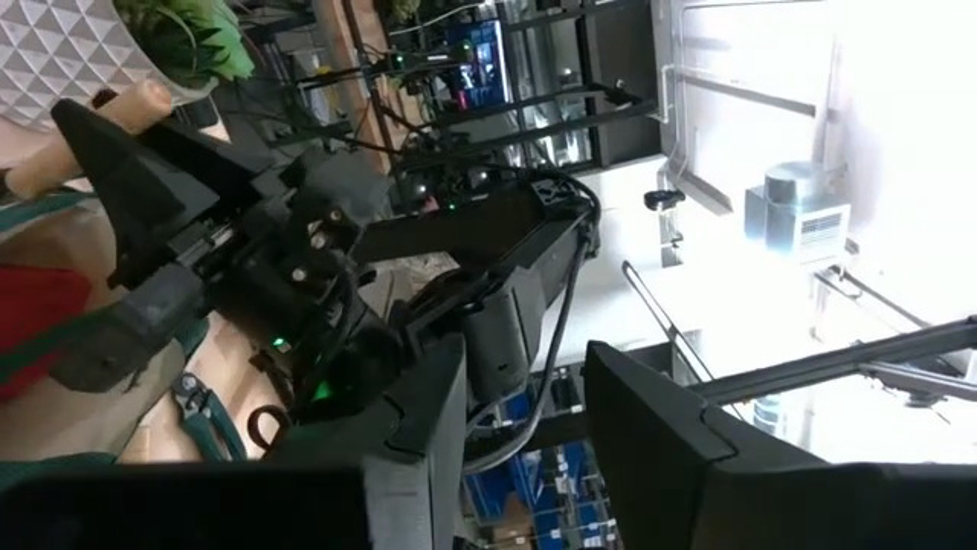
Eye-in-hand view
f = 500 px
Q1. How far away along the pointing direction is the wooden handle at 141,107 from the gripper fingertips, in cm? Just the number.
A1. 14

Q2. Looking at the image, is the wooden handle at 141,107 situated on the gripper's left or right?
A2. left

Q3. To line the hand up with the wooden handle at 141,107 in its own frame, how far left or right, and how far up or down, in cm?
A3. left: 17 and up: 5

